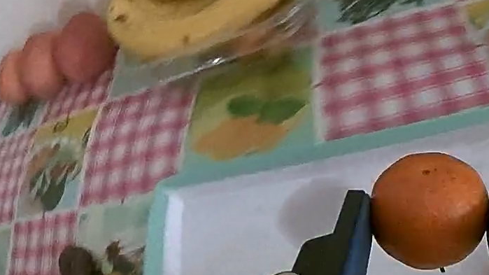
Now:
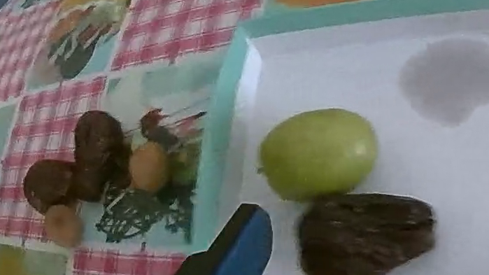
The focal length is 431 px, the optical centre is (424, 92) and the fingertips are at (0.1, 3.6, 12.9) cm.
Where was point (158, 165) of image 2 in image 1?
out of view
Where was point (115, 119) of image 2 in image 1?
[88, 250]
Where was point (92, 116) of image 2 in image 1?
[71, 251]
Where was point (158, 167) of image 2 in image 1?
out of view
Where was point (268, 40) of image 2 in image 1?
[183, 191]
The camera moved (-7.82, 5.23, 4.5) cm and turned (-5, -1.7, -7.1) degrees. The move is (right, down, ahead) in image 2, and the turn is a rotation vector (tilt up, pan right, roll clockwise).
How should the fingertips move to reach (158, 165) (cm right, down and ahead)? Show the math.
Match in image 1: out of view, so can't triangulate
Depth by eye ≈ 18.9 cm
Right of the camera ≈ -13.7 cm
Down from the camera ≈ 3.8 cm
Offset = (right, down, depth) - fingertips = (-13.7, 3.8, 18.9) - (0.1, 3.6, 12.9) = (-13.8, 0.2, 6.0) cm
Between the fingers? no
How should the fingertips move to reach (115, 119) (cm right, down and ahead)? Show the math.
Match in image 1: (88, 250)
Lens distortion: too large to triangulate
Depth by eye ≈ 20.6 cm
Right of the camera ≈ -18.2 cm
Down from the camera ≈ 1.6 cm
Offset = (right, down, depth) - fingertips = (-18.2, 1.6, 20.6) - (0.1, 3.6, 12.9) = (-18.3, -2.0, 7.7) cm
Between the fingers? no
